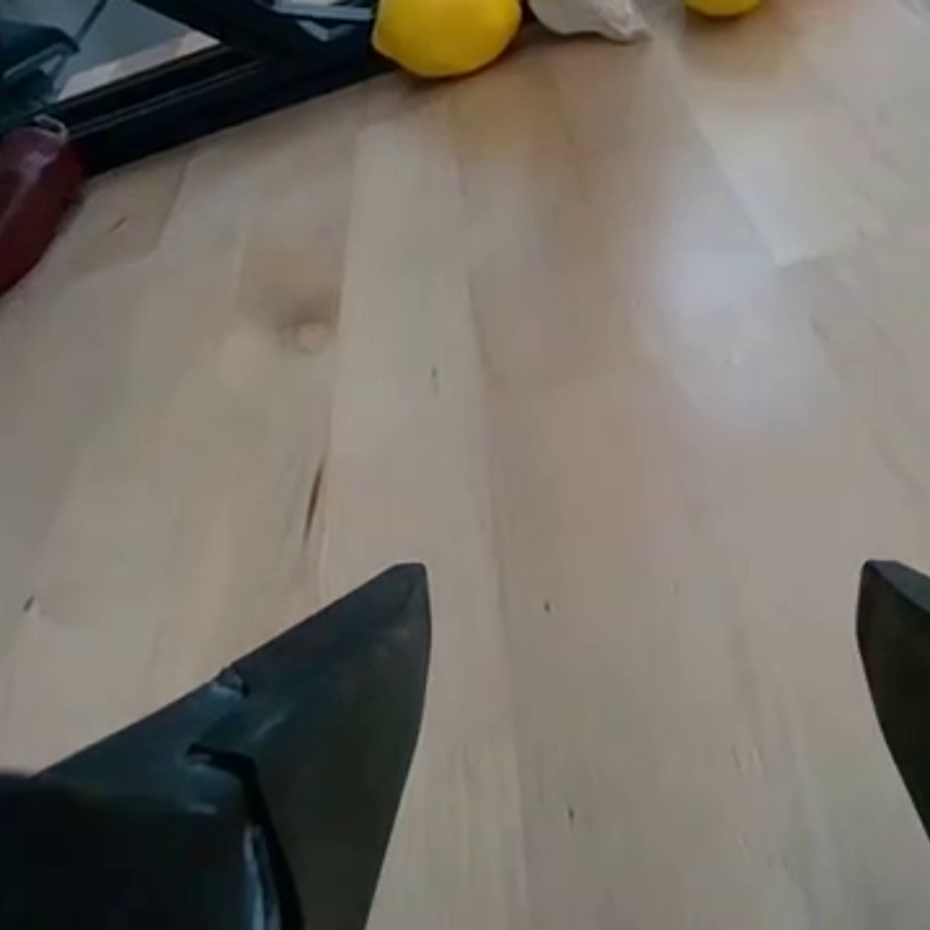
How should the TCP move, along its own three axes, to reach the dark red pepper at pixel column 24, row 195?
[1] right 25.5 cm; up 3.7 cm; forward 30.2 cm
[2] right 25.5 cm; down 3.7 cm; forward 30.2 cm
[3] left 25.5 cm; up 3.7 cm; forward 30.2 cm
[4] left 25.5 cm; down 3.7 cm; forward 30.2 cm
[3]
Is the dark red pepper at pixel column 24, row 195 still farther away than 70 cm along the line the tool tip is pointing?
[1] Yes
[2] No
[2]
